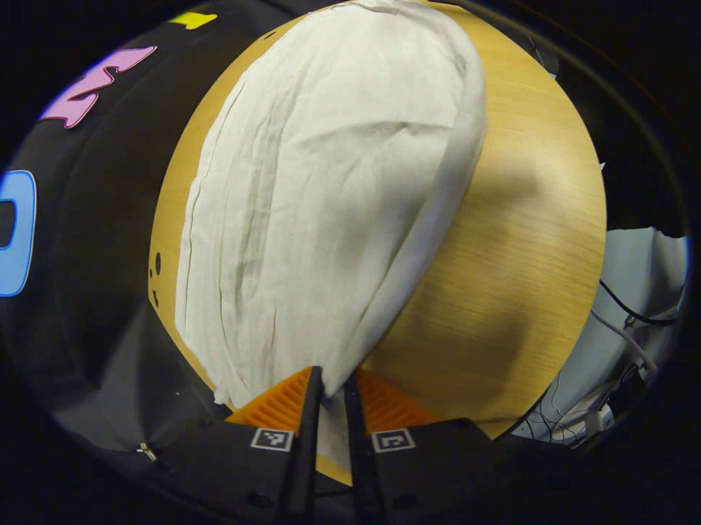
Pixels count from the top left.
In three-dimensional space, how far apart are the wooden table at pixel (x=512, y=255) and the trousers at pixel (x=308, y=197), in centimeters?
Around 13.8 cm.

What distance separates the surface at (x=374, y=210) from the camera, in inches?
Around 5.3 in.

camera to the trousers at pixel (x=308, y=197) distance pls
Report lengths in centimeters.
Roughly 16.1 cm from the viewpoint.

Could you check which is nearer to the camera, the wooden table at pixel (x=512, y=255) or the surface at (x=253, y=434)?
the surface at (x=253, y=434)

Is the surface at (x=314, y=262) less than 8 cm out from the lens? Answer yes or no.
no

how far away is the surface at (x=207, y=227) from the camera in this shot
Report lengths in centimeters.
23.8 cm.

